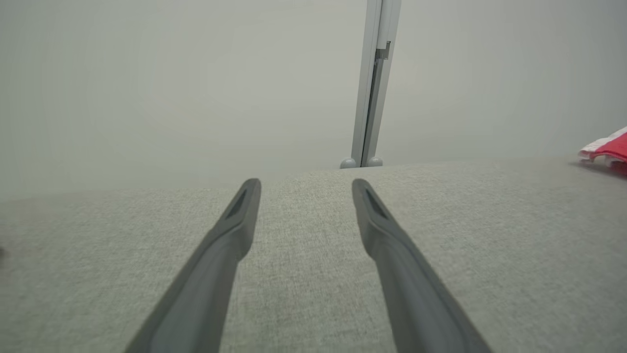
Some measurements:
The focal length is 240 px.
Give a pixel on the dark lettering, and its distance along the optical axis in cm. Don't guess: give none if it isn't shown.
none

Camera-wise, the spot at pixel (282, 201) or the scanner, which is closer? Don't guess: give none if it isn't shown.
none

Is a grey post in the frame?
yes

